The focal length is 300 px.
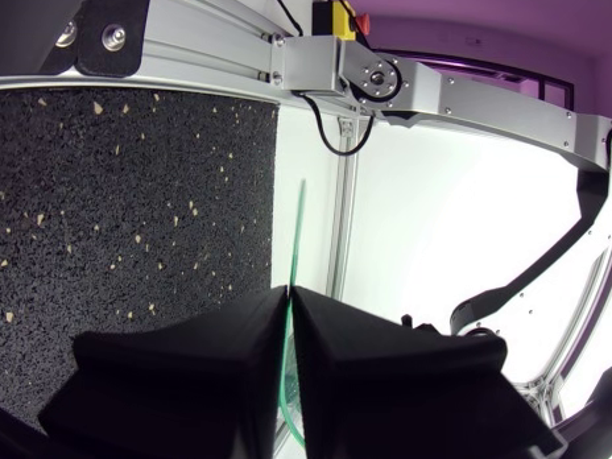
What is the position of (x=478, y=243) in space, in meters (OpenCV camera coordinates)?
(0.422, 0.039, 0.649)

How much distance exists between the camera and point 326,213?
649 mm

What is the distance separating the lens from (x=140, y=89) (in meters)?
0.15

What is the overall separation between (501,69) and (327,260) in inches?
104.01

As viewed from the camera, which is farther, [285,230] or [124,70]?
[285,230]

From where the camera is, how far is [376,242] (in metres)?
0.75

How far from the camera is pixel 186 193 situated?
0.22 metres

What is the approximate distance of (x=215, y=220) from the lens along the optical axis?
10.49 inches

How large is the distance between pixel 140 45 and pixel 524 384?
1.16 meters

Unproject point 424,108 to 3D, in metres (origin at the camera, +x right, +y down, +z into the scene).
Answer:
(0.107, -0.106, 0.238)

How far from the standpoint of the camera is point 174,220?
215 millimetres

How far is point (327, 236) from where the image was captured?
69.5 cm

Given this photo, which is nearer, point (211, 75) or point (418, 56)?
point (211, 75)

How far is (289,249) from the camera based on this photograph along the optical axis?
1.573 ft

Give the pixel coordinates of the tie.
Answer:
(298, 235)

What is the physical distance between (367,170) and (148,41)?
62.3 cm

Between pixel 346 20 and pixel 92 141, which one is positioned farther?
pixel 346 20

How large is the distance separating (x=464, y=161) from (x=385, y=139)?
0.644 ft
